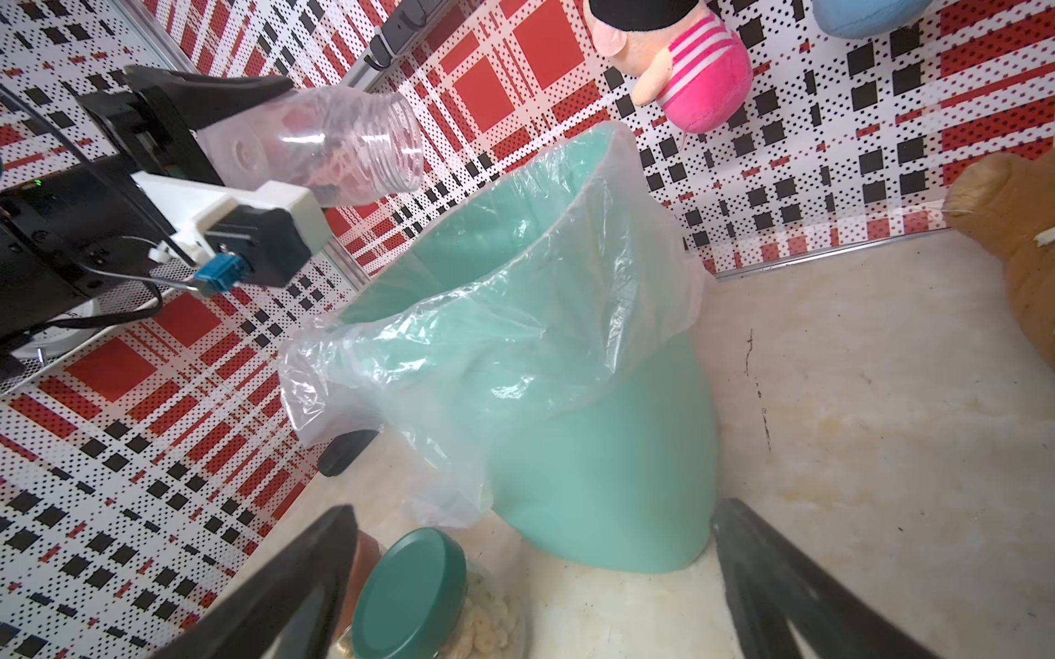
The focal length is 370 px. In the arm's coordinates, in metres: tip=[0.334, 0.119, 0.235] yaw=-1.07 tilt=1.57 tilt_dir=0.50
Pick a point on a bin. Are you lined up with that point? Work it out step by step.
Bin: pixel (600, 456)
Spot straight below the gripper: below the image
Gap right in the image ≈ 0.001 m
Gap up in the image ≈ 0.091 m
Image right, in the arm's axes = (cos(yaw), sin(yaw)) = (cos(-1.07), sin(-1.07)) = (0.480, -0.877)
Image up, in the arm's axes = (-sin(yaw), cos(yaw)) = (0.877, 0.480)
Move = gap right × image right + gap up × image up = 0.001 × (0.480, -0.877) + 0.091 × (0.877, 0.480) = (0.080, 0.043) m
New position = tip + move = (0.334, 0.119) + (0.080, 0.043) = (0.414, 0.162) m
Length of the move = √(0.080² + 0.043²) = 0.091 m
Lined up (within 0.02 m)? 0.091 ≥ 0.02, so no
